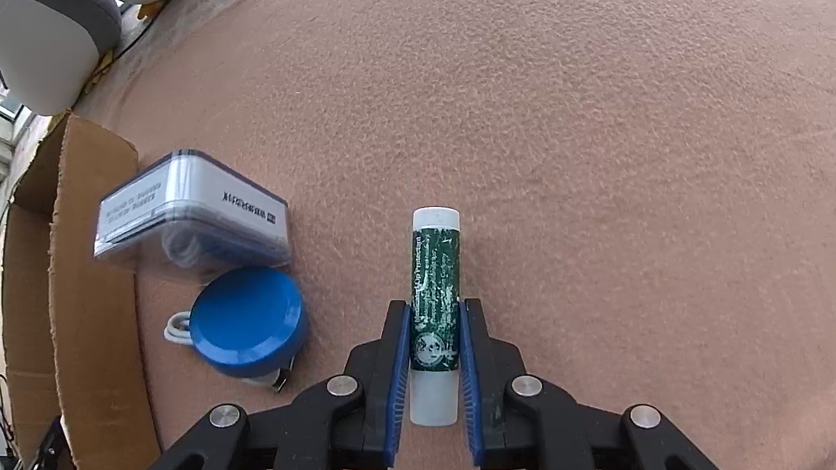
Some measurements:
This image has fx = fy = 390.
<question>I'm curious how wide the green-labelled white lip balm tube @ (x=433, y=389) is. Reply in plain English.</question>
<answer>Width-wise, the green-labelled white lip balm tube @ (x=433, y=389) comes in at 14 mm.</answer>
<question>I'd like the distance from the camera to the green-labelled white lip balm tube @ (x=433, y=389). Reply in plain English.</question>
<answer>The picture puts the green-labelled white lip balm tube @ (x=433, y=389) at a depth of 110 mm.</answer>
